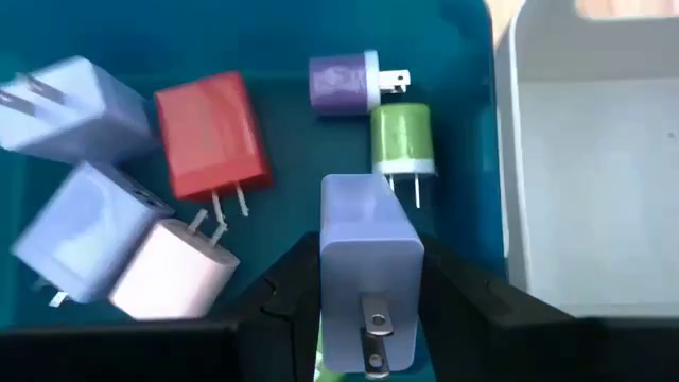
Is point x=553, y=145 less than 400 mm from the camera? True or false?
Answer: true
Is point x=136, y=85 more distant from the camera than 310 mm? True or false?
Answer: false
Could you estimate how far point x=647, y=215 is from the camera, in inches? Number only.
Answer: 7.4
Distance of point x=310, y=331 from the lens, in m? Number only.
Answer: 0.078
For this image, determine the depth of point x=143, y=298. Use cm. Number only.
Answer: 15.7
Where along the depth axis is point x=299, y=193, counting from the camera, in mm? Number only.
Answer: 192
